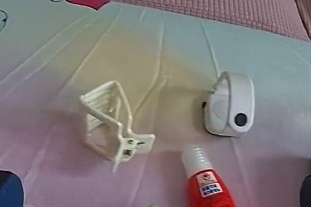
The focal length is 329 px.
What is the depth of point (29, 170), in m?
0.217
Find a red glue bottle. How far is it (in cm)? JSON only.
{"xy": [211, 199], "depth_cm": 20.5}
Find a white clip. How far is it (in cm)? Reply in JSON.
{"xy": [113, 124], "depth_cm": 20.2}
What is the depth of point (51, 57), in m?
0.297
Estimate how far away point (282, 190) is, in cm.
22.8
